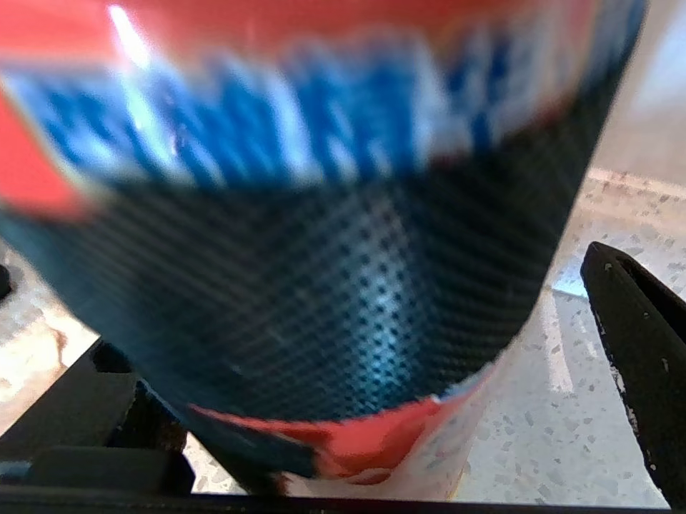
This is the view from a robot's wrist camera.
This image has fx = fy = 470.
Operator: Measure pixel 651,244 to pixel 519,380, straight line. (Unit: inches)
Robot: About 2.6 inches
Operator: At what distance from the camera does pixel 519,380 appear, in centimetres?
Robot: About 13.2 centimetres
